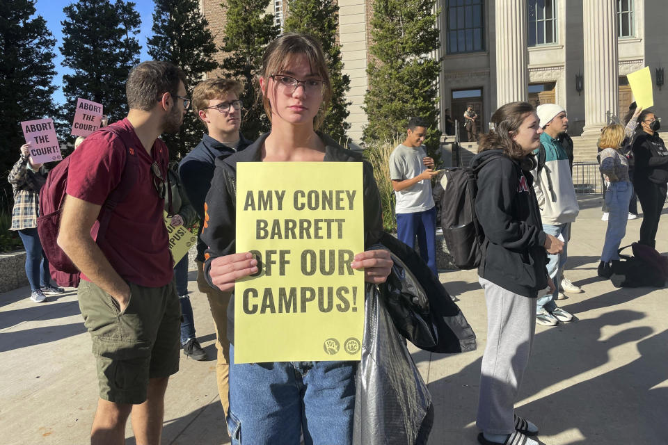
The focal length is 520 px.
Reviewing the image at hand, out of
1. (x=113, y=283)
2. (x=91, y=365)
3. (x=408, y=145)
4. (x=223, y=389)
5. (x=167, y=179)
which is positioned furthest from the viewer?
(x=408, y=145)

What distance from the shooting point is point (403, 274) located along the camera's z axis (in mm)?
1828

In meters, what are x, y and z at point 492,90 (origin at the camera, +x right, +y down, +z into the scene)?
(9.62, -8.01, 31.44)

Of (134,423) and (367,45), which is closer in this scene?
(134,423)

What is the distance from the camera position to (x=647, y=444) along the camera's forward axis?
3.07m

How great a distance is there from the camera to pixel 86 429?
349 centimetres

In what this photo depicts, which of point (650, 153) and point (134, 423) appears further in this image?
point (650, 153)

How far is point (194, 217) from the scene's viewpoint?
3.62 meters

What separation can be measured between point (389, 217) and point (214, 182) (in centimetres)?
760

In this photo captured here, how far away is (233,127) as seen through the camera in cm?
339

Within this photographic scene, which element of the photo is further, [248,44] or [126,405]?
[248,44]

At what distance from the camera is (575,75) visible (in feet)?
102

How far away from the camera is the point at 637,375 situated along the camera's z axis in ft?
13.2

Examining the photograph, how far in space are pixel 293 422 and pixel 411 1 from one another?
53.4 feet

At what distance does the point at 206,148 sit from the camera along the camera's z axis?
10.7 ft

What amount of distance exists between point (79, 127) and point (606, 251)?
7.06 meters

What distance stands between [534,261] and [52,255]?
247 cm

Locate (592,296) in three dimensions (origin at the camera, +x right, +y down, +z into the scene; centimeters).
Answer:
(308, 88, 616)

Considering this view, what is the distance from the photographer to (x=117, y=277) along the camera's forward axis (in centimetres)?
221

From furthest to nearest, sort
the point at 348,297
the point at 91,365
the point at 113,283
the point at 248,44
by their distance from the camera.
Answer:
the point at 248,44, the point at 91,365, the point at 113,283, the point at 348,297

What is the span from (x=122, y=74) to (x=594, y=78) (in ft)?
70.0

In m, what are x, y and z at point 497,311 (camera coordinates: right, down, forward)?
(0.94, 0.52, 2.98)

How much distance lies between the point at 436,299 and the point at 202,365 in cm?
313
